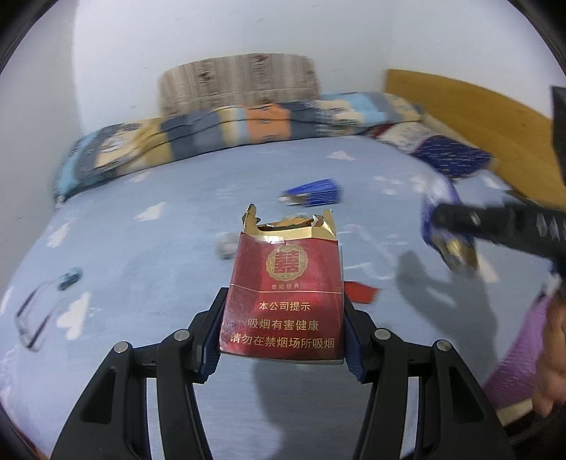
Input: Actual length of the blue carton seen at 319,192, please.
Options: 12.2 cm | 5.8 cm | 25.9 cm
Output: 12.2 cm
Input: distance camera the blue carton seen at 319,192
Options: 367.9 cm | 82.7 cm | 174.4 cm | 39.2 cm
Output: 39.2 cm
